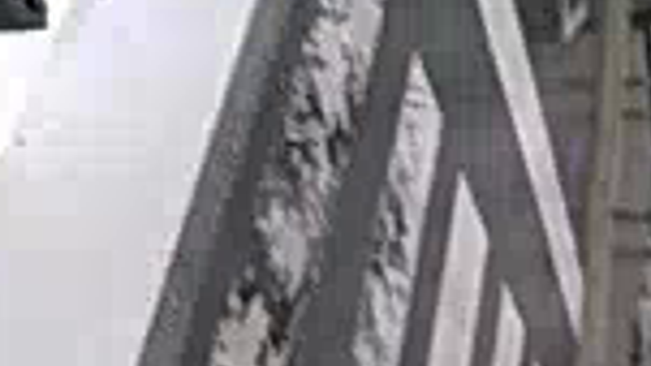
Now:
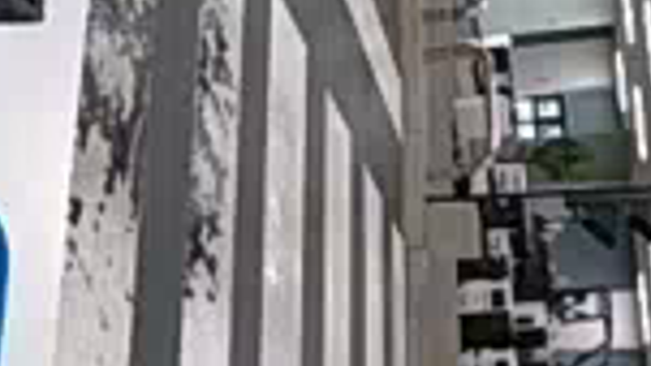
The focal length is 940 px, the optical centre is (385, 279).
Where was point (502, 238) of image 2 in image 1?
out of view
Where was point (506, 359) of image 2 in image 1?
out of view
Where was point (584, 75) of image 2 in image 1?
out of view
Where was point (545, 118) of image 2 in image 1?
out of view
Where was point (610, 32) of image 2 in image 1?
out of view
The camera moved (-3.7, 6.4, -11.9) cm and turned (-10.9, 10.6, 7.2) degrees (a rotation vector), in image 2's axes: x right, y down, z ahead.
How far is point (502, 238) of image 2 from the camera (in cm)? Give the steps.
Same point in image 1: out of view, so can't triangulate
Depth: about 980.9 cm
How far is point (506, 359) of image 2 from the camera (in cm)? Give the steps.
Same point in image 1: out of view, so can't triangulate
Depth: about 971.1 cm
